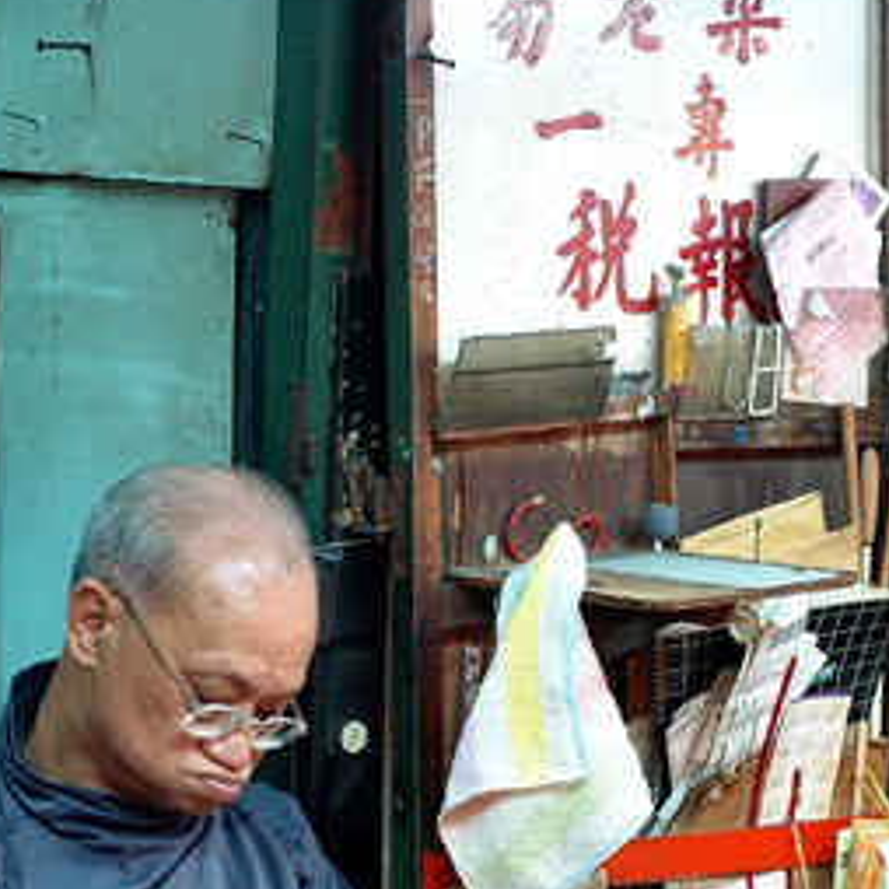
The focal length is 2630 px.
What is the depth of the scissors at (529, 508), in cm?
429.3
